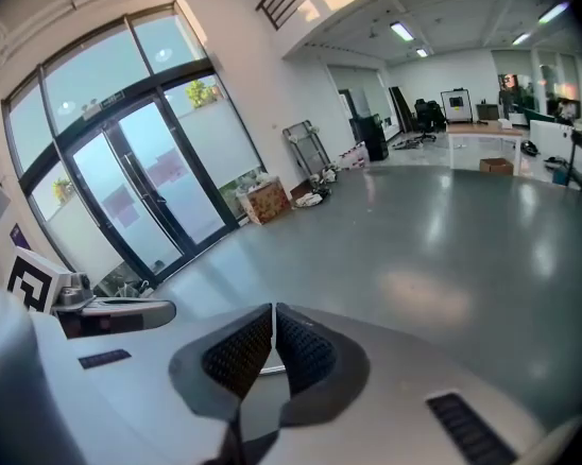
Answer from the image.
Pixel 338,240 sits 1.446 m from the camera.
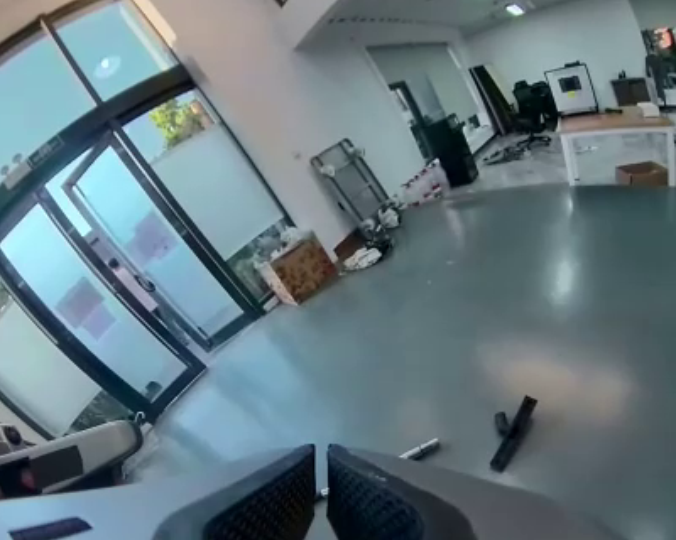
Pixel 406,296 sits 1.686 m from the camera.
